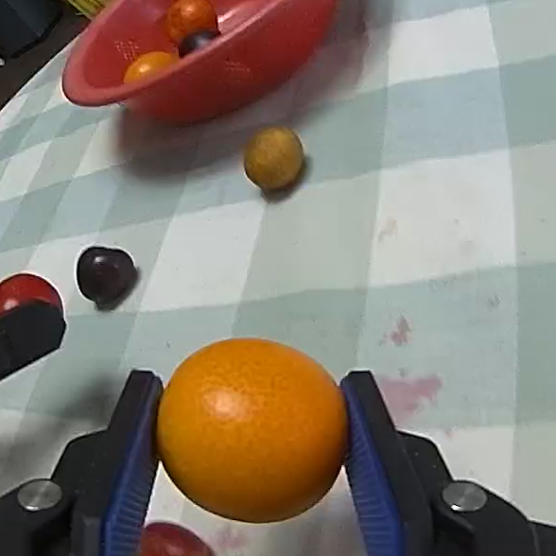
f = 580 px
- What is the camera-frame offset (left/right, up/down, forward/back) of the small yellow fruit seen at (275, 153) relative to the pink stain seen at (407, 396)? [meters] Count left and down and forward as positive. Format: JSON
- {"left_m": 0.037, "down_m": -0.085, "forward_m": 0.074}
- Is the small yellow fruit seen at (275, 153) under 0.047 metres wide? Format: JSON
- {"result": true}
